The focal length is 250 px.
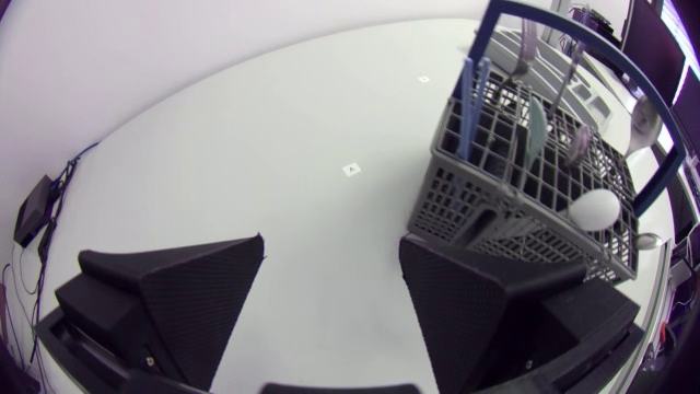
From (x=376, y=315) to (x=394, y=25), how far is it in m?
0.63

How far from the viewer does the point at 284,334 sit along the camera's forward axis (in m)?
0.19

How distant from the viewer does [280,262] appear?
0.743 feet

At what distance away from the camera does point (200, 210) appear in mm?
264

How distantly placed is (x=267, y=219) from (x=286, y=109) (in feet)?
0.58

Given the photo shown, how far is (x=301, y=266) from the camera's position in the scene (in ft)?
0.73

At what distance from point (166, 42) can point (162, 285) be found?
0.52 meters

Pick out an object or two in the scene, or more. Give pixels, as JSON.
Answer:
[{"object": "basket", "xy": [525, 187]}]

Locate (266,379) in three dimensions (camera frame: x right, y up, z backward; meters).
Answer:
(-0.065, -0.179, -0.160)

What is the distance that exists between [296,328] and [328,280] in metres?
0.06

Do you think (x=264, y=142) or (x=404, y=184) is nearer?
(x=404, y=184)

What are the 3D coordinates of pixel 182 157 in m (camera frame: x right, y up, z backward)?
(-0.236, 0.032, -0.317)

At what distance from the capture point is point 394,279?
8.32 inches

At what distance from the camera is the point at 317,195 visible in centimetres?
26.9

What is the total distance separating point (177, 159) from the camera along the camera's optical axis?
31.5 cm

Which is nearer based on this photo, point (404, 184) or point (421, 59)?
point (404, 184)

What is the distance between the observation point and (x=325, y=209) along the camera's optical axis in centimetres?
25.8

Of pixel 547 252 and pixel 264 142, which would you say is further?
pixel 264 142
